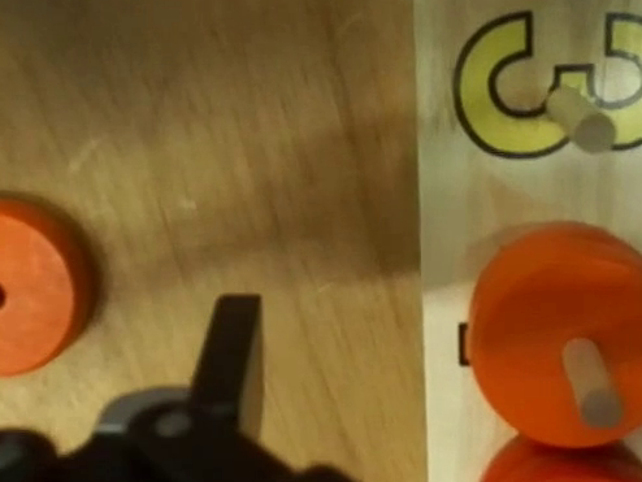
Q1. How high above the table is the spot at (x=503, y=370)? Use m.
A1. It's 0.031 meters up.

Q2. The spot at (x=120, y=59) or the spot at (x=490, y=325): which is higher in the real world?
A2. The spot at (x=490, y=325) is higher.

